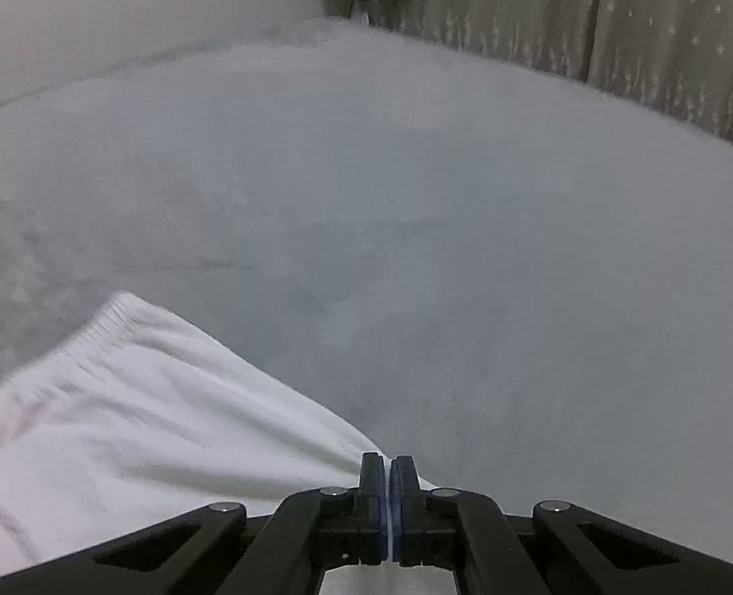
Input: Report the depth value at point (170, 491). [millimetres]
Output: Its depth is about 200 millimetres.
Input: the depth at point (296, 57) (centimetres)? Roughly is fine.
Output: About 99 centimetres.
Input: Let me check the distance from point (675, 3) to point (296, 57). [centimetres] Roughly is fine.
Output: 168 centimetres or so.
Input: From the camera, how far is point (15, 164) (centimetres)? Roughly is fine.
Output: Somewhere near 51 centimetres.
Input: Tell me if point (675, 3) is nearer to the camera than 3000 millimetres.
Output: Yes
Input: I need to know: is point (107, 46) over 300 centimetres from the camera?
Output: No
